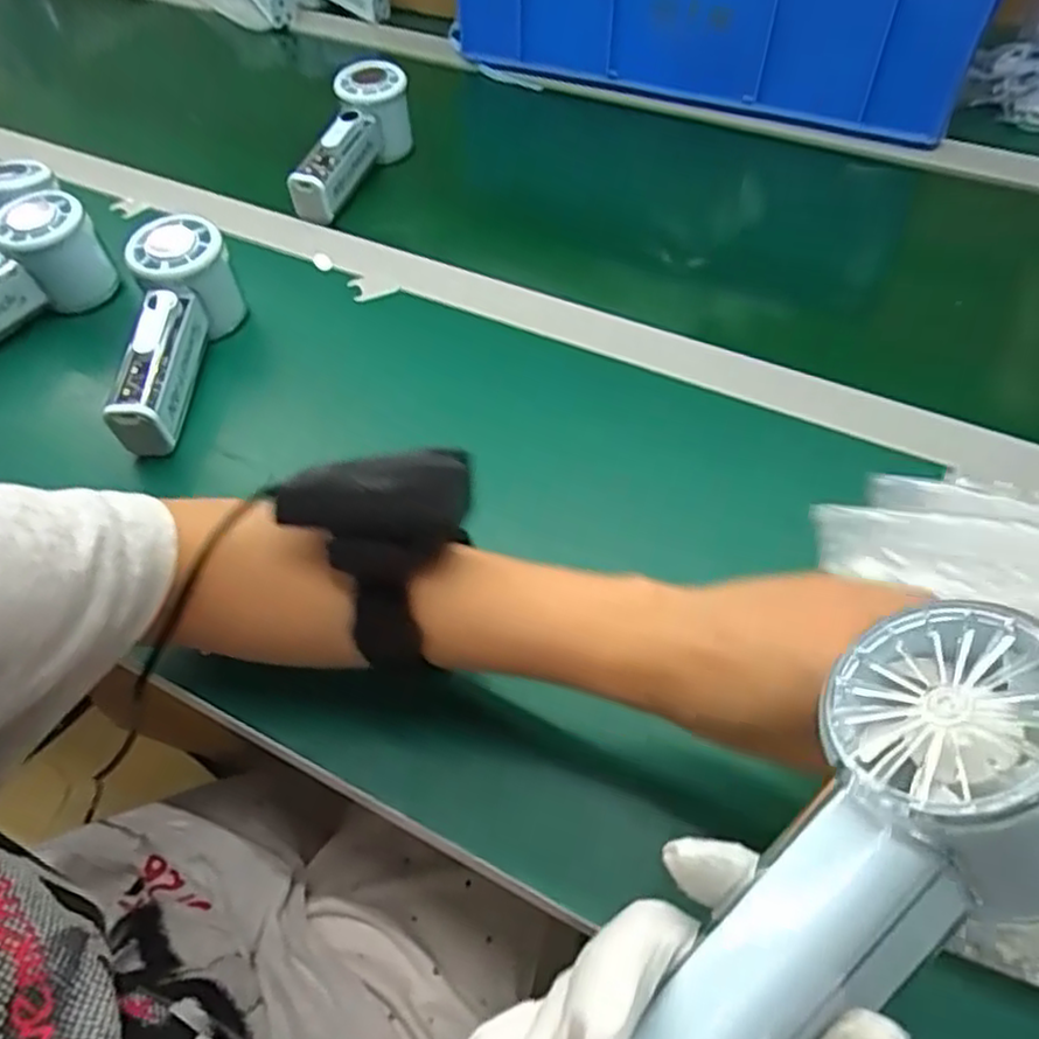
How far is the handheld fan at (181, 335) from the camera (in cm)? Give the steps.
Edges: (194, 214), (163, 457)
Physical size ≈ 14.9 cm
Size in pixels = √((194 − 163)² + (457 − 214)²) = 245 px
Focal length ≈ 770 px
Depth = focal length × physical size / size in pixels = 770 × 14.9 / 245 = 46.8 cm
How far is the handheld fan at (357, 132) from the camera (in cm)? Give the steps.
Edges: (395, 62), (319, 225)
Physical size ≈ 14.1 cm
Size in pixels = √((395 − 319)² + (225 − 62)²) = 180 px
Depth = focal length × physical size / size in pixels = 770 × 14.1 / 180 = 60.3 cm
